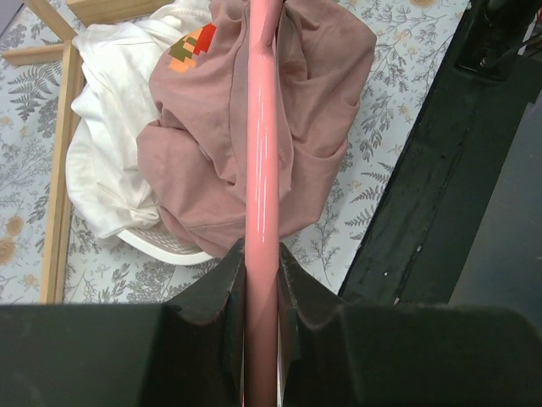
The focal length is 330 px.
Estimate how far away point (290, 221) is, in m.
0.351
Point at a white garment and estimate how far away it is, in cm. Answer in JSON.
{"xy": [110, 192], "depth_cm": 40.4}
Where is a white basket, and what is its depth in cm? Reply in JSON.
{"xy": [155, 241], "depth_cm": 39.3}
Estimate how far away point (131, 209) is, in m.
0.407
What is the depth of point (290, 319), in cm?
6.2
